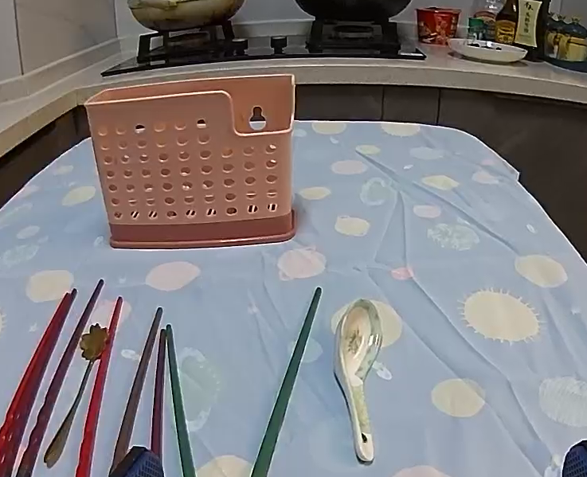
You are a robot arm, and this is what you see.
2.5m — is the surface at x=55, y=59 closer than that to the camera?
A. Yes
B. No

A

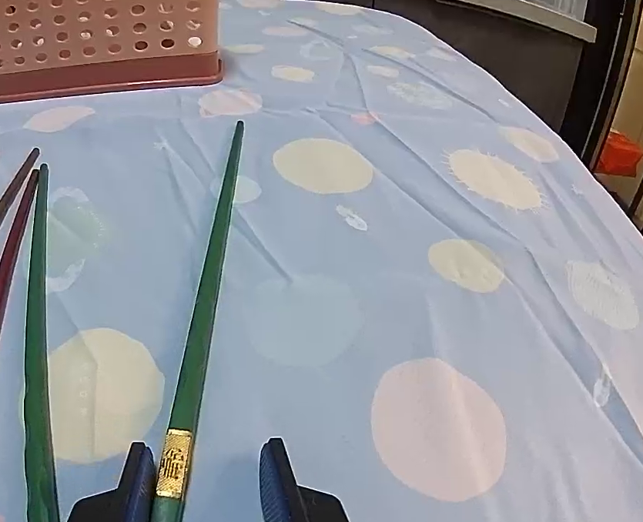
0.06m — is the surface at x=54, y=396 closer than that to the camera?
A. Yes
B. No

B

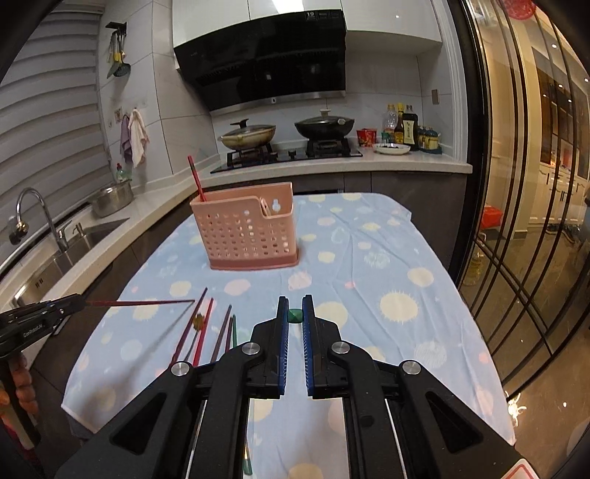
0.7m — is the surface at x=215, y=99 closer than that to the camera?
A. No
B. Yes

A

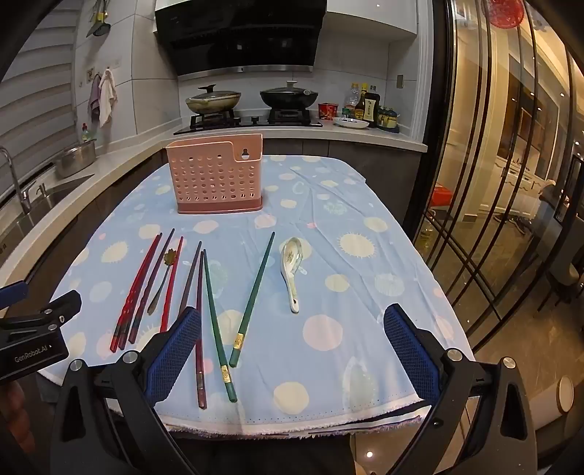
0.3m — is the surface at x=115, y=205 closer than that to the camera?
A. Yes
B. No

B

